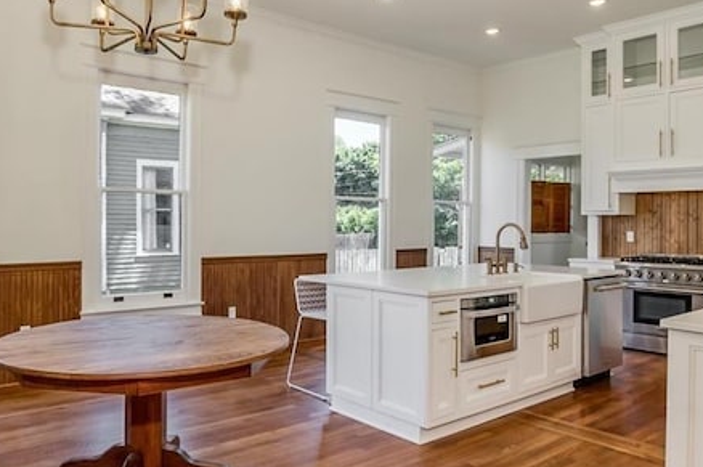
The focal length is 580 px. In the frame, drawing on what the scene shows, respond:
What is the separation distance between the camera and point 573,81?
6583 millimetres

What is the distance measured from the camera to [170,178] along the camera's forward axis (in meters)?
4.77

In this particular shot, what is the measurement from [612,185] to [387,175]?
2.26 metres

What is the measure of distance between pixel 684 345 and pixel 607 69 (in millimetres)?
4338

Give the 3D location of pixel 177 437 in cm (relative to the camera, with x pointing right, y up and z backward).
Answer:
(-89, -103, -293)

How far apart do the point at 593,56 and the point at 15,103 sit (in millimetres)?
5425

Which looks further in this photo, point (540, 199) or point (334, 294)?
point (540, 199)

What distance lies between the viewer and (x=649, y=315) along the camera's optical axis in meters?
5.58

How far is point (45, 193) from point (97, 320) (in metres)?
1.71

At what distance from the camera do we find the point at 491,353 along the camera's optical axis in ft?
11.6

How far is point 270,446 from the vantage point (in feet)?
10.1

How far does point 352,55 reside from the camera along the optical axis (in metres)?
6.00

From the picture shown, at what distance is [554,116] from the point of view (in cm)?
675

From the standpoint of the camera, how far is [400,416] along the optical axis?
10.7 feet

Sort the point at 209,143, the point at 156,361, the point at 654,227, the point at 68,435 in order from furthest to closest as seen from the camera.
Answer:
the point at 654,227, the point at 209,143, the point at 68,435, the point at 156,361

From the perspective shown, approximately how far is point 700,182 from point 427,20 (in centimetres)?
288

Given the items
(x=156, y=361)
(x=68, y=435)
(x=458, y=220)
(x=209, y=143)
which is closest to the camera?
(x=156, y=361)

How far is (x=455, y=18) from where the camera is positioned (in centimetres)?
548

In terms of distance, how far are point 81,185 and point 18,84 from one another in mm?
827

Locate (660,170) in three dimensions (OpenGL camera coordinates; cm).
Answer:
(286, 59, -552)

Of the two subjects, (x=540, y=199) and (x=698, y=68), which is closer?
(x=698, y=68)

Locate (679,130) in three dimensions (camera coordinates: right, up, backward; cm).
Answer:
(297, 94, -539)

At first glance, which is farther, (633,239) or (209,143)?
(633,239)
